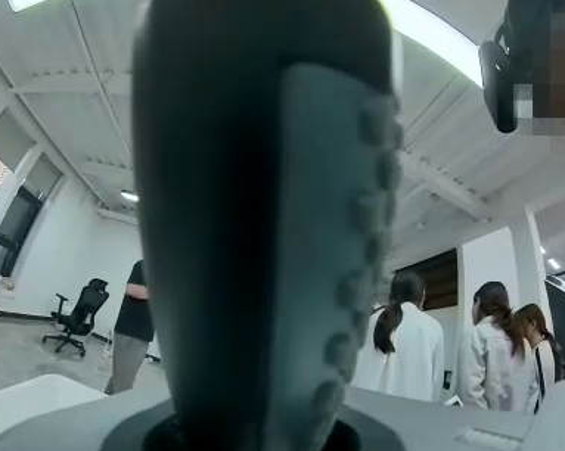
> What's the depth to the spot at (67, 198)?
9.5 feet
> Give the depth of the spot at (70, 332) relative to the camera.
6.5 feet
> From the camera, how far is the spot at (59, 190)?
8.8 feet
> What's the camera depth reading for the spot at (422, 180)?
6.6 feet
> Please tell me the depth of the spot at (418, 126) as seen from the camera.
5.8 feet
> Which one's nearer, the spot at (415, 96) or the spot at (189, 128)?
the spot at (189, 128)
